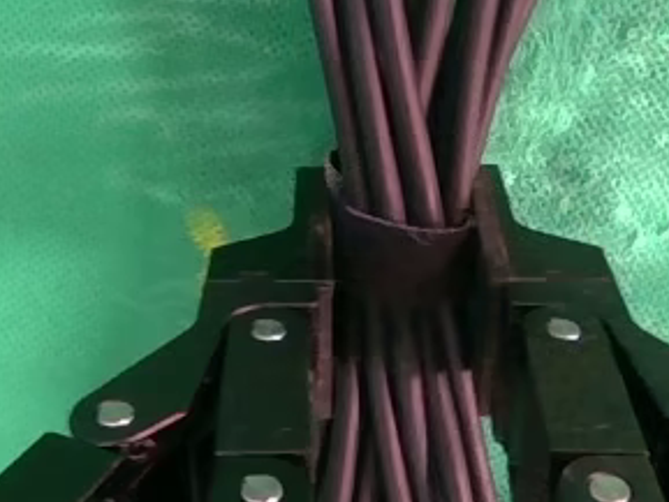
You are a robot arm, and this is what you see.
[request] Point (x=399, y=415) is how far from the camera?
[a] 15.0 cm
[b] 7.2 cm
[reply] a
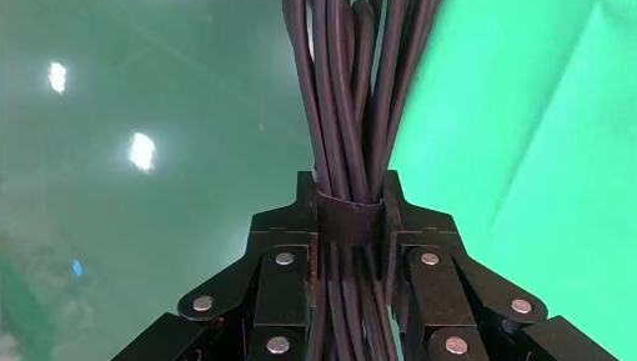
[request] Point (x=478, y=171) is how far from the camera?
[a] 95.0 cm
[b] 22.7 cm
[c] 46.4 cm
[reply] c
